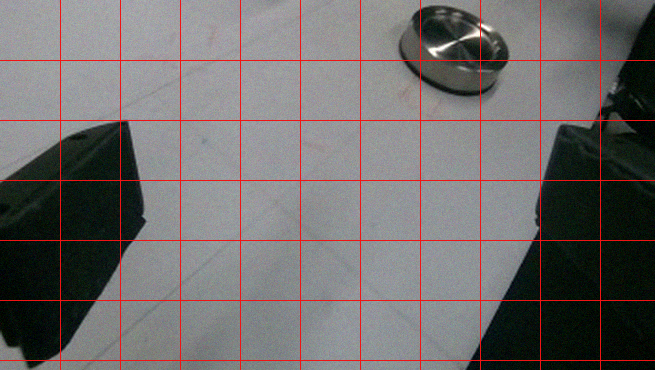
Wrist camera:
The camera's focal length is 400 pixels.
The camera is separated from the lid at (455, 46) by 26.4 cm.
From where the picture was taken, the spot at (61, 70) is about 20.0 cm away.
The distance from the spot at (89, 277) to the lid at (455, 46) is 25.7 cm.
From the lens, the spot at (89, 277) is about 6.9 cm away.
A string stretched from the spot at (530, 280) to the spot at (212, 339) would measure 15.0 cm.
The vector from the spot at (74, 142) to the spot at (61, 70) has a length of 16.4 cm.
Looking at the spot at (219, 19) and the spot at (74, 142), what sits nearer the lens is the spot at (74, 142).
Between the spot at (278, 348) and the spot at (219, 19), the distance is 20.5 cm.
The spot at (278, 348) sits 15.1 cm from the camera.
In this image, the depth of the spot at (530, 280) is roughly 19.7 cm.
